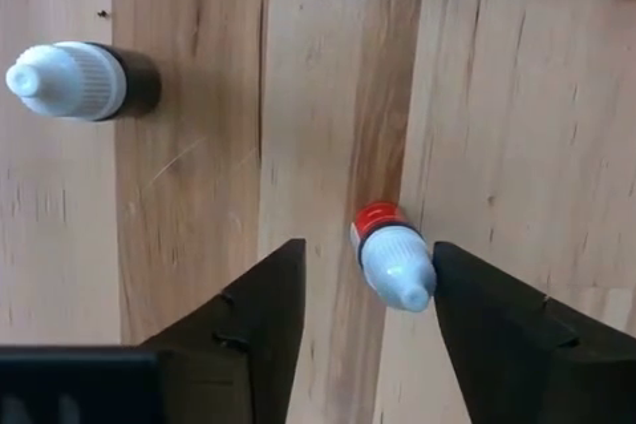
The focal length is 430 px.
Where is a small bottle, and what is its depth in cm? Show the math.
Position in the image: (392, 249)
Opposite edges: (363, 270), (426, 245)
Span in pixels = √((426 - 363)² + (270 - 245)²) = 68 px
Physical span ≈ 1.7 cm
Depth = focal length · physical span / span in pixels = 430 · 1.7 / 68 = 10.8 cm
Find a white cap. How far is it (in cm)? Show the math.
Position in the image: (67, 73)
Opposite edges: (7, 72), (125, 86)
Span in pixels = √((125 - 7)² + (86 - 72)²) = 119 px
Physical span ≈ 2.4 cm
Depth = focal length · physical span / span in pixels = 430 · 2.4 / 119 = 8.7 cm
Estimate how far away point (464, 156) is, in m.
0.14
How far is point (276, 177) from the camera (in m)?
0.13
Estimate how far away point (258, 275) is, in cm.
8.2
